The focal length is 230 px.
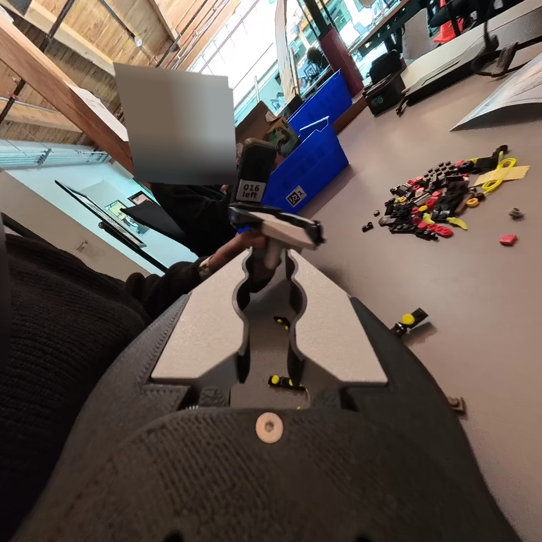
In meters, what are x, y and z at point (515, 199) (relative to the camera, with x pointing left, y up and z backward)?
(-0.198, 0.058, -0.184)

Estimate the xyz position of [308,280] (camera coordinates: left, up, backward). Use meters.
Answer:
(-0.017, -0.004, -0.104)

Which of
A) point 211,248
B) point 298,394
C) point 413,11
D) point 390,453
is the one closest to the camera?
point 390,453

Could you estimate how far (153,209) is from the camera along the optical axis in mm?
1300

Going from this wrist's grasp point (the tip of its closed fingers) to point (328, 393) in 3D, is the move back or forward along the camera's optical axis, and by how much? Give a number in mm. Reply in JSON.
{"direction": "back", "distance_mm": 93}

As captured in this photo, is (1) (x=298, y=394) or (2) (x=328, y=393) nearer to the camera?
(2) (x=328, y=393)

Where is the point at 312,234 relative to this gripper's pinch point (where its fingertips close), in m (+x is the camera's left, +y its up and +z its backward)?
(-0.041, 0.021, -0.072)

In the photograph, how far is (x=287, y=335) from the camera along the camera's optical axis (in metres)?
0.27

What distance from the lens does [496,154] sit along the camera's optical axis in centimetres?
21.4

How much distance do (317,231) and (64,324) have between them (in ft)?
0.86

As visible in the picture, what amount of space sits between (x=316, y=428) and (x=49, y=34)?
437.6 cm

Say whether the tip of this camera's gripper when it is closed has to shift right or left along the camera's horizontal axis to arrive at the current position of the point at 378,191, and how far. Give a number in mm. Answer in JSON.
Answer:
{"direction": "right", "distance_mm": 160}

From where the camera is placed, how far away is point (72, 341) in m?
0.21

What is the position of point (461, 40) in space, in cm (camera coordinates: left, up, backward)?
(-42.6, 51.5, -50.8)

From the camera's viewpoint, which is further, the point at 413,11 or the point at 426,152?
the point at 413,11

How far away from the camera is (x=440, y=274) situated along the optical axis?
18.7 centimetres

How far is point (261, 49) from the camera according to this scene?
4.95m

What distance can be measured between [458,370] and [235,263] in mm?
149

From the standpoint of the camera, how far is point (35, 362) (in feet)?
0.60

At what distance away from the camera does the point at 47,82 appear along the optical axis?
1.46m

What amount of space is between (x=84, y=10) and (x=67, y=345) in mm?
5060

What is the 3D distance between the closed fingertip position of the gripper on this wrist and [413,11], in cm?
270.3

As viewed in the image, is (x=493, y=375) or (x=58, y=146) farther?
(x=58, y=146)

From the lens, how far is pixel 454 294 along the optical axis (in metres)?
0.17

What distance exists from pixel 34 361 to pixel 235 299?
0.684 ft

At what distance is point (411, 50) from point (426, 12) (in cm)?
29.4

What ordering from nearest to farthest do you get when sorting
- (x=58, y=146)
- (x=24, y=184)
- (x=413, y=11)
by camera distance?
(x=413, y=11), (x=24, y=184), (x=58, y=146)
